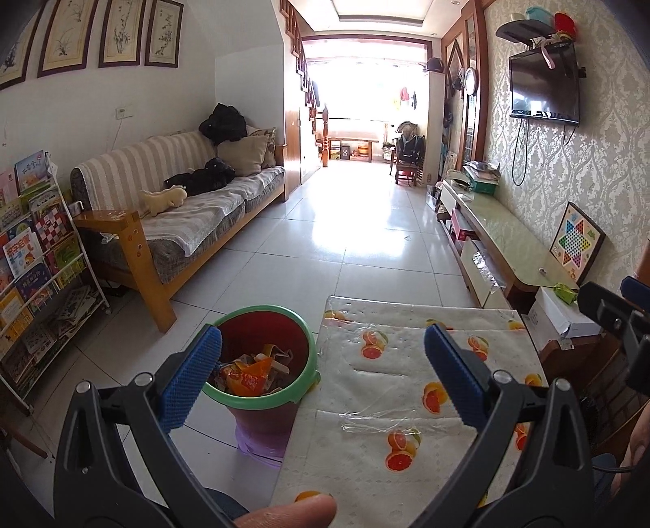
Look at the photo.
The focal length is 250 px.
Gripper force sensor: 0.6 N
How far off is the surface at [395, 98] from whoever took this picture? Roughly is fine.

~391 cm

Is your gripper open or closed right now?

It is open.

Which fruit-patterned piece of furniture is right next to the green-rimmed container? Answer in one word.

Table

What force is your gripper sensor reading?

My gripper force sensor reads 0.6 N.

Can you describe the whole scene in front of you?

I'm looking down a long, bright living room with a pale tiled floor and a sunlit area at the far end. A wooden-framed seat with cushions and a rack of books are on the left, while a wall-mounted screen hangs above a long low cabinet on the right. Close to me are a round container holding rubbish and a table with a fruit-patterned cover.

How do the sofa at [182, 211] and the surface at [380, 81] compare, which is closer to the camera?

The sofa at [182, 211]

